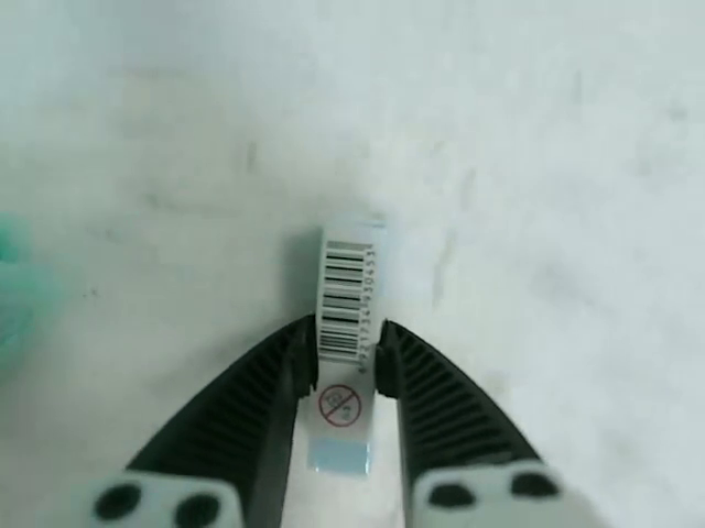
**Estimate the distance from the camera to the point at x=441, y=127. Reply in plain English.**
Estimated at 0.131 m.

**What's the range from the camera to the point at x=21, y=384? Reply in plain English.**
Approximately 0.135 m.

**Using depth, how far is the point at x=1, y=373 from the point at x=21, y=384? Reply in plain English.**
Looks like 0.006 m.

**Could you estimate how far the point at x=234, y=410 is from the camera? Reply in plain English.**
About 0.097 m from the camera.

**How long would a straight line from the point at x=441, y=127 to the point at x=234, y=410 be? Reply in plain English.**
Around 0.086 m.

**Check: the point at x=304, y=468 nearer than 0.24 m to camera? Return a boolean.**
true

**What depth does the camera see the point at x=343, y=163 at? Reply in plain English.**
Depth: 0.132 m.

